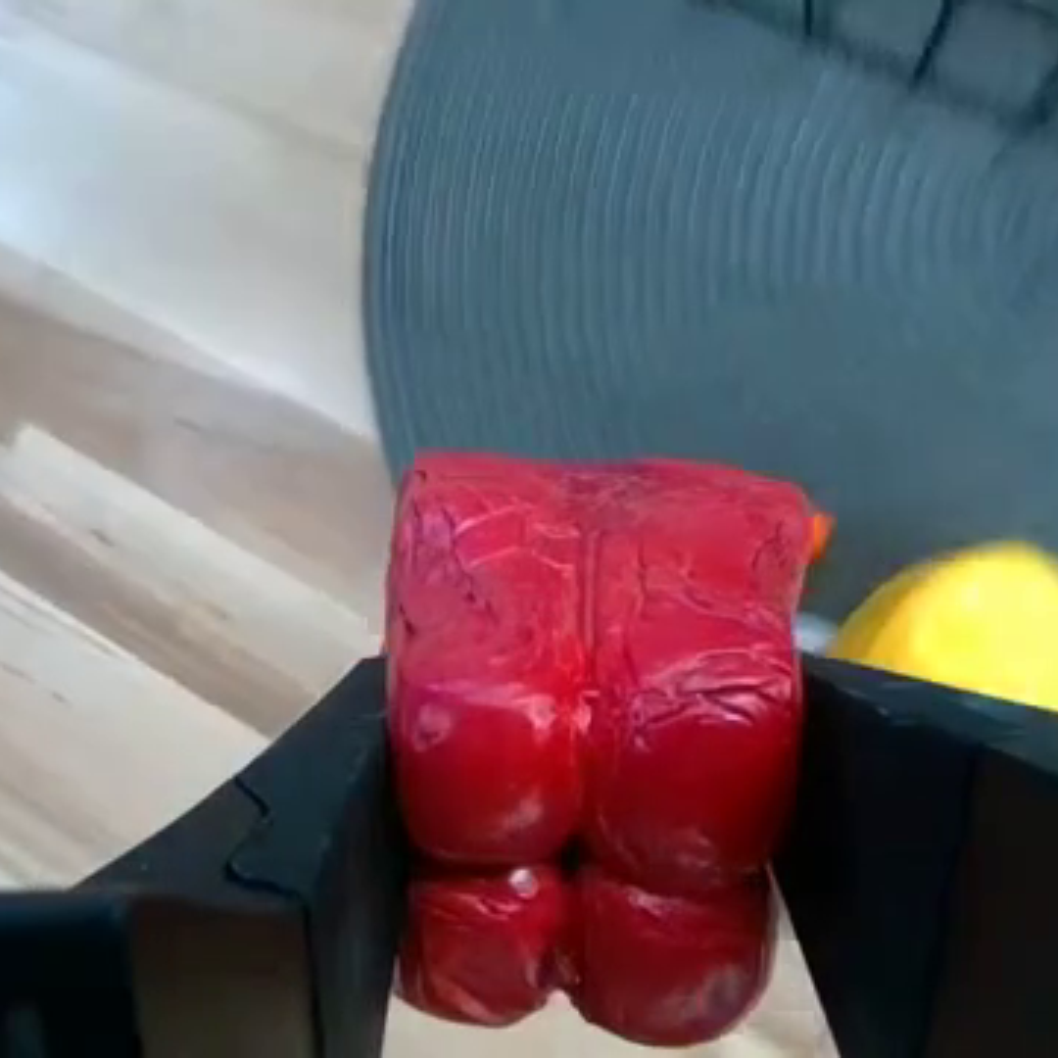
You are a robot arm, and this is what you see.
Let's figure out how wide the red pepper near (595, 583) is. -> About 35 millimeters
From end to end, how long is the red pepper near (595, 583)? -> About 50 millimeters
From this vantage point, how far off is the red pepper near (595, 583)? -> About 87 millimeters
